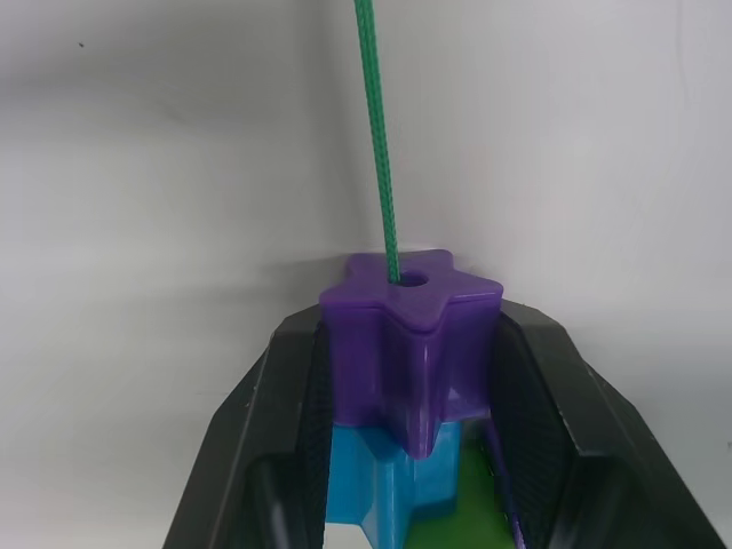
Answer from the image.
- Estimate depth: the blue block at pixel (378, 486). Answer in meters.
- 0.091 m
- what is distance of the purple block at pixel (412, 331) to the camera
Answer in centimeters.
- 7.5 cm
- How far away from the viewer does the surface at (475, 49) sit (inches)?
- 3.1 in
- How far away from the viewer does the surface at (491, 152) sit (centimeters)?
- 8.7 cm
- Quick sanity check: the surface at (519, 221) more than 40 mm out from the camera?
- yes
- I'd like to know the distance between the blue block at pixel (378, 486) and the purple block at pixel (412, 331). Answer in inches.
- 1.5 in
